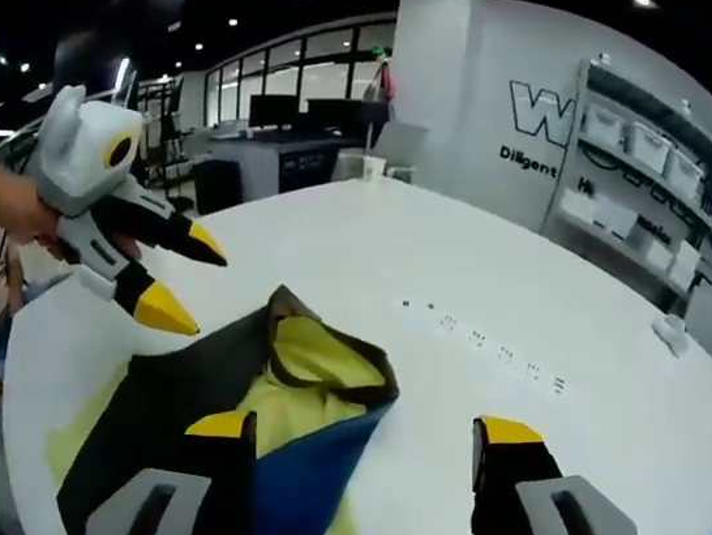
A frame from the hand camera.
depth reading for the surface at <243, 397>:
0.195 meters
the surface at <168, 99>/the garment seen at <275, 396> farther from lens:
The surface at <168, 99>
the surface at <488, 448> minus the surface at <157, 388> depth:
-0.115 meters
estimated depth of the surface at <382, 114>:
2.167 meters
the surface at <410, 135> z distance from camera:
1.993 meters
